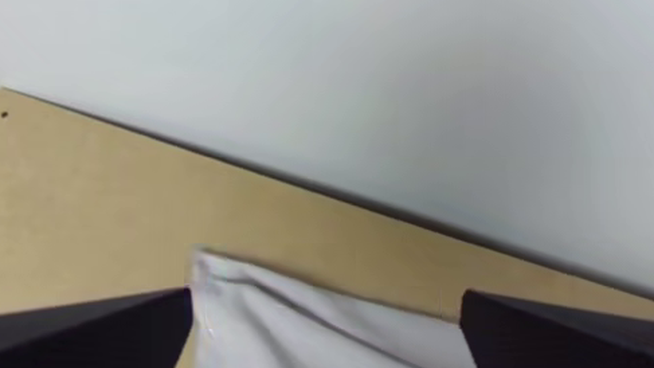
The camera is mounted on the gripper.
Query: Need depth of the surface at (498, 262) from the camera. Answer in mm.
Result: Maybe 471 mm.
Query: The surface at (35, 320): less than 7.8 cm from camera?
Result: Yes
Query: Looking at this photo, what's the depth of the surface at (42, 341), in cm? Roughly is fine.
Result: 5 cm from the camera.
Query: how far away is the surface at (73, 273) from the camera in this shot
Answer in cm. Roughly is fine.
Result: It's roughly 31 cm from the lens.
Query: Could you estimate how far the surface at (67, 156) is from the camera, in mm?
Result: About 352 mm from the camera.
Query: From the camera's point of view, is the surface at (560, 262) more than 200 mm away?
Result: Yes
